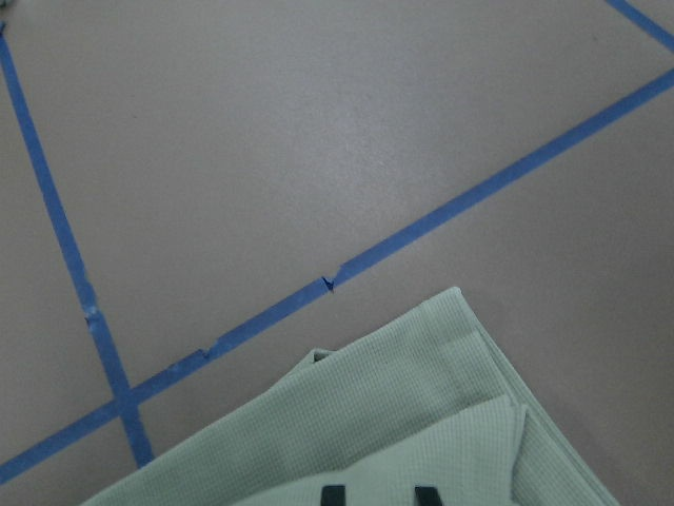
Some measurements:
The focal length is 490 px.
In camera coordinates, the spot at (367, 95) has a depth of 327 millimetres.
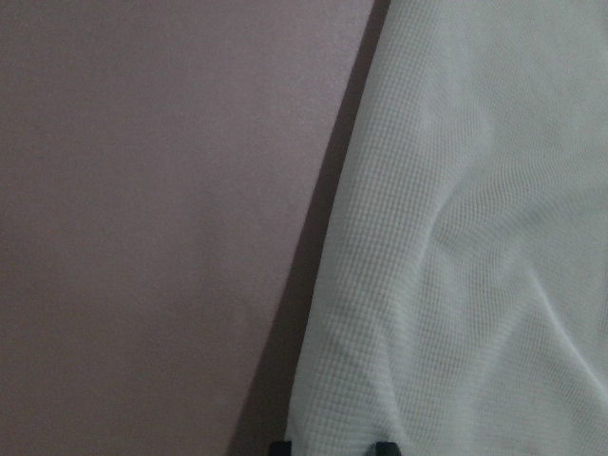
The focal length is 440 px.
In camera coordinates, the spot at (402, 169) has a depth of 178 millimetres.
